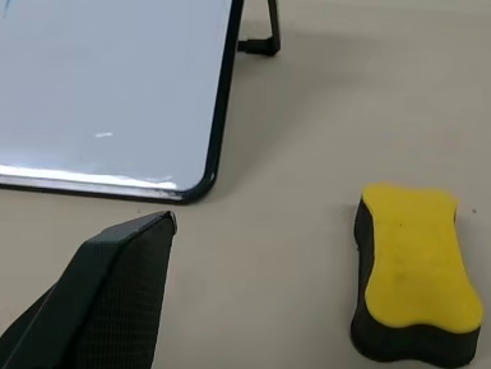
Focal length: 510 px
If you counted objects on each side of the photo's vertical midline, which side's count, left or right, would include the yellow eraser?
(A) right
(B) left

(A) right

In standard image coordinates, is the x value of the yellow eraser greater than half the image width?
(A) no
(B) yes

(B) yes

